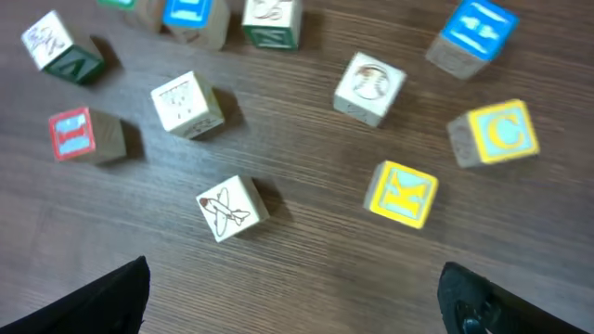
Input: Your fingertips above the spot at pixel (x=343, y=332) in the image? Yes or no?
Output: yes
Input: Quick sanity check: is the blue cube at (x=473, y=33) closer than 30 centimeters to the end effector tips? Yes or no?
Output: yes
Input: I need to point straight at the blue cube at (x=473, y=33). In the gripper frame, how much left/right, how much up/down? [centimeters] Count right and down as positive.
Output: [10.1, -6.9]
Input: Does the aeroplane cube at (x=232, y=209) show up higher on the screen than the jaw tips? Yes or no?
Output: yes
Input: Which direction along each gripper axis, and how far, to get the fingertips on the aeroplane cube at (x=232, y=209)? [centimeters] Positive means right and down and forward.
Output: [-3.6, 2.5, 7.8]
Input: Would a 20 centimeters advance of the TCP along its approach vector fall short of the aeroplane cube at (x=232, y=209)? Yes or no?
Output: no
